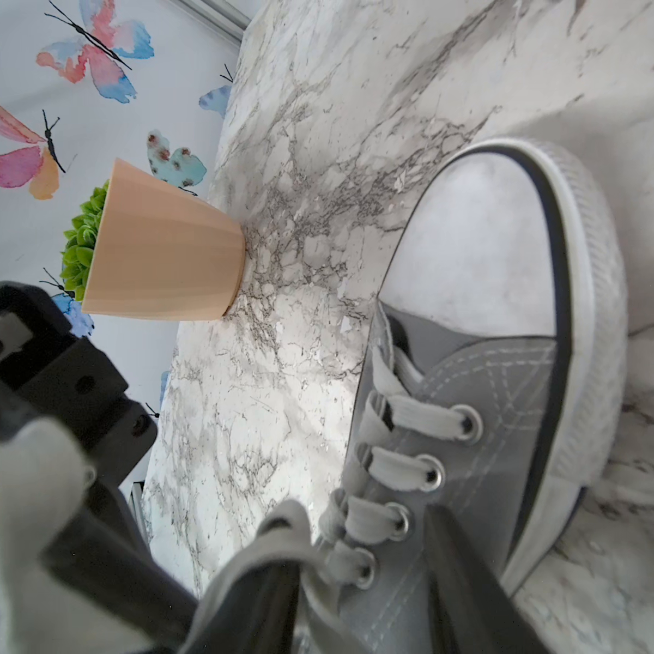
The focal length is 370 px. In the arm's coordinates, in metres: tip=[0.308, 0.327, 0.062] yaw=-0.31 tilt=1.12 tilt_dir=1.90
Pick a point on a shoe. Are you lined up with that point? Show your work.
Shoe: at (487, 403)
Where the gripper would land, going straight down: (375, 531)
Offset right in the picture ≈ 0.031 m
Offset up in the picture ≈ 0.030 m
Picture right, in the arm's axes = (cos(yaw), sin(yaw)) = (cos(-0.31), sin(-0.31)) = (0.952, -0.305)
Picture up, in the arm's axes = (-sin(yaw), cos(yaw)) = (0.305, 0.952)
Move = offset right × picture right + offset up × picture up = 0.031 × (0.952, -0.305) + 0.030 × (0.305, 0.952) = (0.039, 0.019) m
Goal = tip + move = (0.308, 0.327) + (0.039, 0.019) = (0.347, 0.346) m
Distance to move = √(0.039² + 0.019²) = 0.043 m
Lined up (within 0.02 m)? 0.043 ≥ 0.02, so no
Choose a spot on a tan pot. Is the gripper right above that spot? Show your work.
Tan pot: at (171, 243)
Where the gripper would land, going straight down: (375, 531)
Offset right in the picture ≈ -0.238 m
Offset up in the picture ≈ 0.186 m
Picture right, in the arm's axes = (cos(yaw), sin(yaw)) = (cos(-0.31), sin(-0.31)) = (0.952, -0.305)
Picture up, in the arm's axes = (-sin(yaw), cos(yaw)) = (0.305, 0.952)
Move = offset right × picture right + offset up × picture up = -0.238 × (0.952, -0.305) + 0.186 × (0.305, 0.952) = (-0.170, 0.250) m
Goal = tip + move = (0.308, 0.327) + (-0.170, 0.250) = (0.138, 0.577) m
Distance to move = √((-0.170)² + 0.250²) = 0.302 m
Lined up (within 0.02 m)? 0.302 ≥ 0.02, so no
